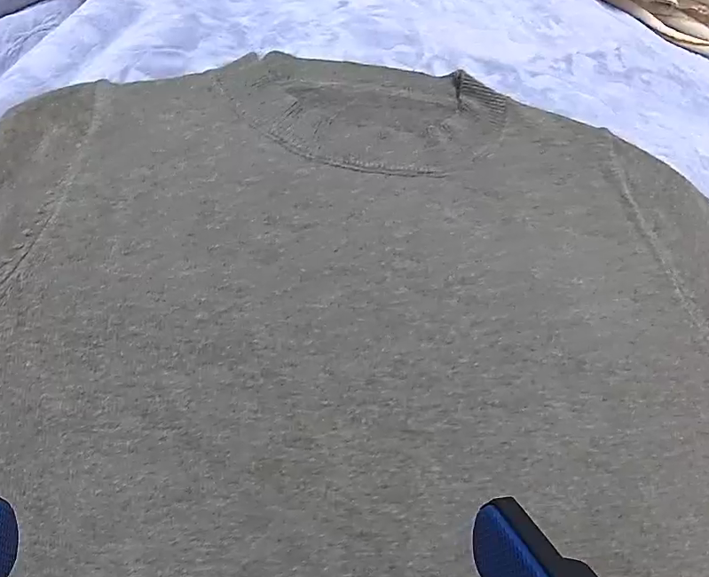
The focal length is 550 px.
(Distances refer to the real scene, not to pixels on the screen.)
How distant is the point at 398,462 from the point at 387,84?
23.4 centimetres

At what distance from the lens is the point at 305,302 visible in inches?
9.59

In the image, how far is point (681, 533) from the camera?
209 millimetres

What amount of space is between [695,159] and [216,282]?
372 millimetres

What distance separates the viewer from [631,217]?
0.309 meters

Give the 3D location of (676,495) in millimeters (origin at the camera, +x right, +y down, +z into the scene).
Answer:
(161, 92, 219)

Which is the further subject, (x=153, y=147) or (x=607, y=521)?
(x=153, y=147)

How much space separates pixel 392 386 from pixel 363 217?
3.59 inches

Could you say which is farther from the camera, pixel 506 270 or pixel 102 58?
pixel 102 58

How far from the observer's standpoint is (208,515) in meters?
0.185

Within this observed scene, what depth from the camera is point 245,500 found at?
0.626 ft

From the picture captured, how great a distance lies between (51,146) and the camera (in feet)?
0.863

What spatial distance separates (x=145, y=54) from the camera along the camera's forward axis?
32.6cm

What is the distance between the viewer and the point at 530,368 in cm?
24.4

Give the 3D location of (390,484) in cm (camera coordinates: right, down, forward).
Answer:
(1.6, 7.5, 20.5)

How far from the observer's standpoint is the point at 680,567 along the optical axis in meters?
0.199

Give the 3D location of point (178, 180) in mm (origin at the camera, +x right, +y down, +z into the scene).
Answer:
(-88, -57, 268)

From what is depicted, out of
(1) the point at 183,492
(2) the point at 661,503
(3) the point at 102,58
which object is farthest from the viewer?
(3) the point at 102,58

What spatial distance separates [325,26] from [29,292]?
27.2 cm

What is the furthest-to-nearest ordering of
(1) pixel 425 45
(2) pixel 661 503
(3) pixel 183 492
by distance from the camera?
1. (1) pixel 425 45
2. (2) pixel 661 503
3. (3) pixel 183 492

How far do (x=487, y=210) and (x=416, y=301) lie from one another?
77mm

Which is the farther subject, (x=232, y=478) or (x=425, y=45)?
(x=425, y=45)

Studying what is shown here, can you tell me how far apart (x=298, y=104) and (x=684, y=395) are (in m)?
0.271
